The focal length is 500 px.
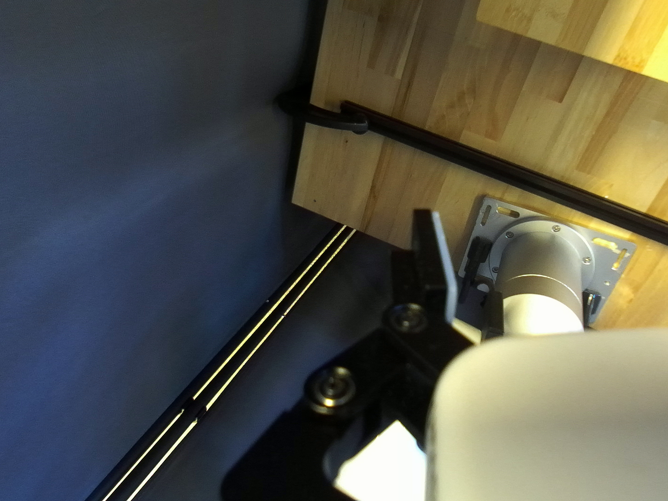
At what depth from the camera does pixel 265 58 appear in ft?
1.784

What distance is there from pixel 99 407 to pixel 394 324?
515mm

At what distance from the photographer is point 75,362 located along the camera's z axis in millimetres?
462

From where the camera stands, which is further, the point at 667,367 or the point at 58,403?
the point at 58,403

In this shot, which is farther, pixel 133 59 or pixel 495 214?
pixel 495 214

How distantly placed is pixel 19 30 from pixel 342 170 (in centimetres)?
42.0

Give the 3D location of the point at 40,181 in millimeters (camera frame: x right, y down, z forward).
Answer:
(-200, -48, 349)

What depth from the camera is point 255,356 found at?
80.2 centimetres

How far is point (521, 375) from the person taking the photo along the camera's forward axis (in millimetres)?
69

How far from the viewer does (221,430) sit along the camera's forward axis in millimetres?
697

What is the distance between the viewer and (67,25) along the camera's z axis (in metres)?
0.320

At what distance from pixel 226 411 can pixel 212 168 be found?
0.369 m

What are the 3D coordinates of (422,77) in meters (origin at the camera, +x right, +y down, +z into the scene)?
(0.104, -0.203, 0.560)

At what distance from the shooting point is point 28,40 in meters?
0.301

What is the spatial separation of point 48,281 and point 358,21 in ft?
1.368

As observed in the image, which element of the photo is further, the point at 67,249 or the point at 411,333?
the point at 67,249

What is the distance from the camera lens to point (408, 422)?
105 mm

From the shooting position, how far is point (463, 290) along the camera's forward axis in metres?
0.661

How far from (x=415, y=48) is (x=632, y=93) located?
23.7cm

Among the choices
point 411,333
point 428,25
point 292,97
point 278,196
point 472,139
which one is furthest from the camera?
point 278,196

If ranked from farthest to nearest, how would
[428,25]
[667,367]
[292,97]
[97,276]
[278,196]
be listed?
[278,196], [292,97], [428,25], [97,276], [667,367]

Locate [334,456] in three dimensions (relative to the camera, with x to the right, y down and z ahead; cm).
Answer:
(0.0, 3.8, 9.2)

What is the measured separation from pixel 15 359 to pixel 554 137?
0.554m
